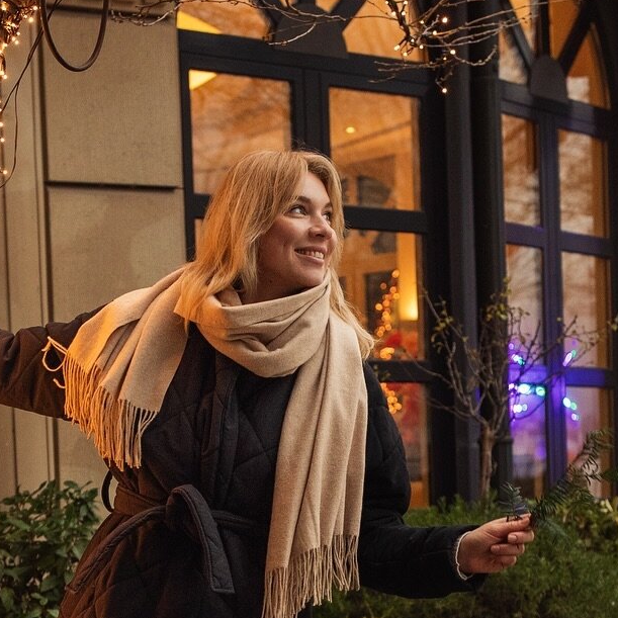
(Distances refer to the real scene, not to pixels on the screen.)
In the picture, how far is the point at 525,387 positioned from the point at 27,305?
126 inches

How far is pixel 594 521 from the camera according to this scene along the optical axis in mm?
8334

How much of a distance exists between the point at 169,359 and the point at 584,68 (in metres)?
7.84

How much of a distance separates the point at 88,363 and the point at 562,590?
394 centimetres

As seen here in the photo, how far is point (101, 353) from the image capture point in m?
3.93

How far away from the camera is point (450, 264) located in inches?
384

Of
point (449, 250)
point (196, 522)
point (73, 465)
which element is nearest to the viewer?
point (196, 522)

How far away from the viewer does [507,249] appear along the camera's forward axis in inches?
409

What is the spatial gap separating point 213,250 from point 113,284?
3.91 m

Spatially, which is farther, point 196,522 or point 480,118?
point 480,118

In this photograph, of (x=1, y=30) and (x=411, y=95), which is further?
(x=411, y=95)

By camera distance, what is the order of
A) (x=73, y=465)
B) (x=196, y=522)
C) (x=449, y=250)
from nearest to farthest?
(x=196, y=522)
(x=73, y=465)
(x=449, y=250)

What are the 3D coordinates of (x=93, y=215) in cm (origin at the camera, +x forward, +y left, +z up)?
(783, 94, 40)

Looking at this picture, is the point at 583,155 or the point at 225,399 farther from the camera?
the point at 583,155

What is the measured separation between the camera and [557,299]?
35.3ft

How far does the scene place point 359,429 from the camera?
158 inches

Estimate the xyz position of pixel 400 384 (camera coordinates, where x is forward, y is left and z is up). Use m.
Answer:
(9.52, -0.48, -0.40)

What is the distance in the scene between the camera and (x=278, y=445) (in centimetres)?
390

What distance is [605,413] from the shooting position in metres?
11.3

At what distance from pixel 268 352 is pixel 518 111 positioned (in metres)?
6.78

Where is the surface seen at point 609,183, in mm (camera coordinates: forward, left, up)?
(11456, -1889, 783)

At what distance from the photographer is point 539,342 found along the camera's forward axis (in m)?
9.92

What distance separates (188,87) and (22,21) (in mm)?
4677
